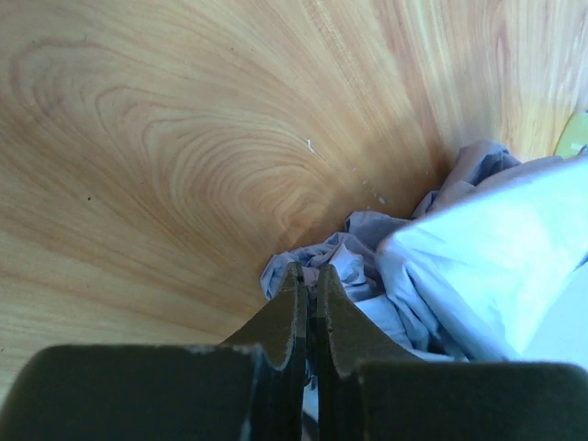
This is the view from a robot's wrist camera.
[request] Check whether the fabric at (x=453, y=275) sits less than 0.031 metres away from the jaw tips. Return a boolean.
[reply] false
